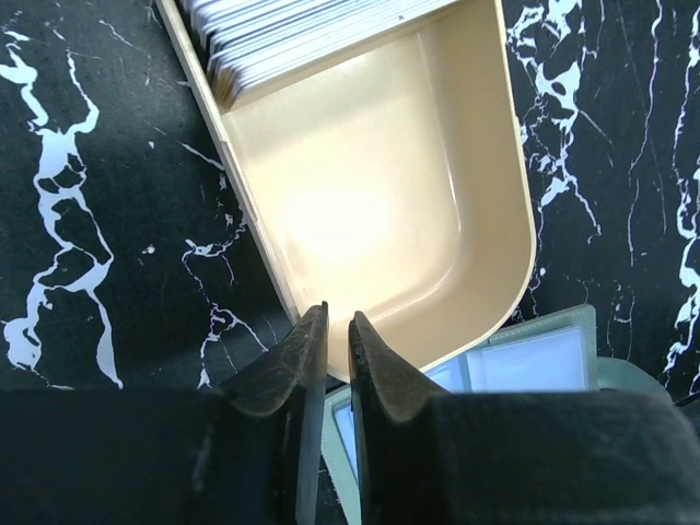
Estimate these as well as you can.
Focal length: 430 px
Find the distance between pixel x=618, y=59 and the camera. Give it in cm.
21.5 cm
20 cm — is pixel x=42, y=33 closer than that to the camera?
Yes
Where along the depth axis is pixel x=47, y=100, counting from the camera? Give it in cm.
14.1 cm
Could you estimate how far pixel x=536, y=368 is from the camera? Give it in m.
0.223 m
